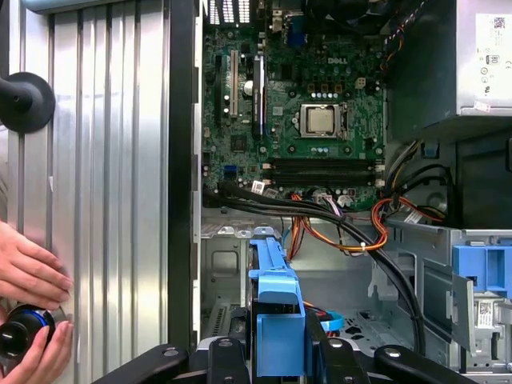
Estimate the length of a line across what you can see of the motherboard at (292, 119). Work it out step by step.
Physical span ≈ 22.3 cm
Opposite edges: (291, 192), (295, 16)
Span in the image = √((295 - 291)² + (192 - 16)²) = 176 px
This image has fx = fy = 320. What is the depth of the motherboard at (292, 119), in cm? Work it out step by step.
Depth = focal length × physical span / span in the image = 320 × 22.3 / 176 = 40.5 cm
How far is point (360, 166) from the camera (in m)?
0.422
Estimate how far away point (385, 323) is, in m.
0.415
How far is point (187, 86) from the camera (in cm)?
26.7
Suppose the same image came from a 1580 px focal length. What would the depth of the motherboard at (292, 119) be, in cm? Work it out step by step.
Depth = focal length × physical span / span in the image = 1580 × 22.3 / 176 = 200.2 cm
